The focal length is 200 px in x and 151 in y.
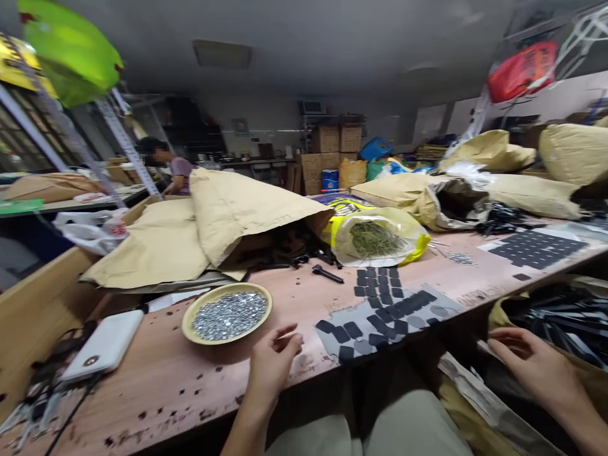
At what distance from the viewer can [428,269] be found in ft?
1.906

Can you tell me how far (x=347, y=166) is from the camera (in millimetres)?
2571

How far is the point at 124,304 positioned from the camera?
52.8 cm

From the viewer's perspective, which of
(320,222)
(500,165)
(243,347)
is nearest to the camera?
(243,347)

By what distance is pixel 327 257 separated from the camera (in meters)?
0.666

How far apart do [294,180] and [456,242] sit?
8.366ft

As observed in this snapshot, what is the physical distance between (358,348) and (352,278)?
223 mm

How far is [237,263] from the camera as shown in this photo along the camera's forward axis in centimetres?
63.1

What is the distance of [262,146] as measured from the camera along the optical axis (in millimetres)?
4033

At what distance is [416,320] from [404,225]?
1.250 feet

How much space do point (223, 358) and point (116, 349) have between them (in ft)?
0.638

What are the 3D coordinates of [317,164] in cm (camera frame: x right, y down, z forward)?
(17.9, -115.0, 268.1)

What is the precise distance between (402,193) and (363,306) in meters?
0.660

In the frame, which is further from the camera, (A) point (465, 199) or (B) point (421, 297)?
(A) point (465, 199)

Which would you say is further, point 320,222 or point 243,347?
point 320,222

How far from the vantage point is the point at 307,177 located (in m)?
2.883

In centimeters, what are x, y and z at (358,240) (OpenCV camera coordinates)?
(21.0, 6.1, 75.6)

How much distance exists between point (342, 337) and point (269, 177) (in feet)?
14.282

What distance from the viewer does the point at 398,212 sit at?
64.8cm

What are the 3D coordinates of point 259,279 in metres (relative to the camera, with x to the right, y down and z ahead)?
(-0.131, 0.199, 0.588)

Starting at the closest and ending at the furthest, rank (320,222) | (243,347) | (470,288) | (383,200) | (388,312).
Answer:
1. (243,347)
2. (388,312)
3. (470,288)
4. (320,222)
5. (383,200)

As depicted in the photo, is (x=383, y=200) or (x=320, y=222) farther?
(x=383, y=200)

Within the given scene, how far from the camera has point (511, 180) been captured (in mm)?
974
